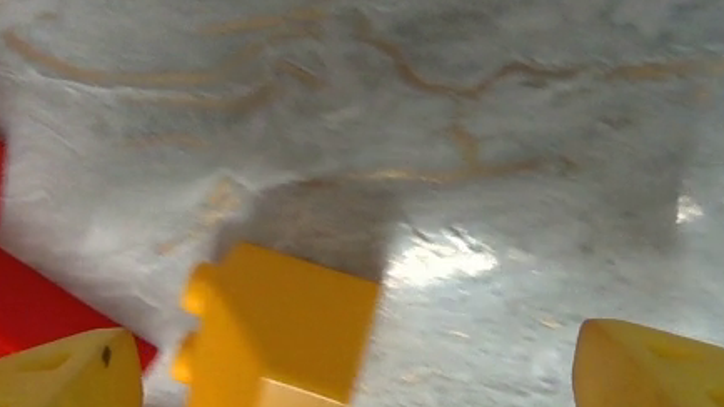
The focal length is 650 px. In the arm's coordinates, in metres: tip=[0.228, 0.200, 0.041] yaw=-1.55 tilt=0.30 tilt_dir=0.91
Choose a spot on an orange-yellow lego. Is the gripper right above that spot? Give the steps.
Orange-yellow lego: pixel (272, 359)
Spot straight below the gripper: (361, 348)
Offset right in the picture: about -0.012 m
Offset up in the picture: about -0.001 m
Picture right, in the arm's axes = (cos(yaw), sin(yaw)) = (cos(-1.55), sin(-1.55)) = (0.021, -1.000)
Picture up, in the arm's axes = (-sin(yaw), cos(yaw)) = (1.000, 0.021)
Move = offset right * picture right + offset up * picture up = -0.012 * (0.021, -1.000) + (-0.001) * (1.000, 0.021) = (-0.001, 0.012) m
Goal = tip + move = (0.228, 0.200) + (-0.001, 0.012) = (0.227, 0.212) m
Length of the move = sqrt((-0.001)^2 + 0.012^2) = 0.012 m
Lined up (within 0.02 m)? 0.012 < 0.02, so yes
